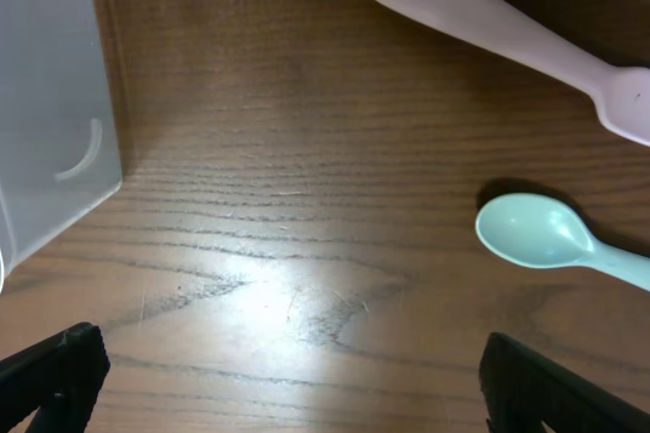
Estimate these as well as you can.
Suppose the image is rotated 180 degrees. Which of the teal spoon at (546,231) or the white fork at (594,73) would end up nearer the bottom edge?
=> the white fork
With x increasing rightward, is the step dx from the image centre to the white fork at (594,73) positive?
=> yes
Could the gripper sweep through the whole left half of the photo and hit the teal spoon at (546,231)?
=> no
If the teal spoon at (546,231) were pushed to the right in the image, would it end up nearer the photo's centre?
=> no
Taking the gripper as zero, is the white fork at (594,73)'s sideways error toward the camera's left or right?
=> right
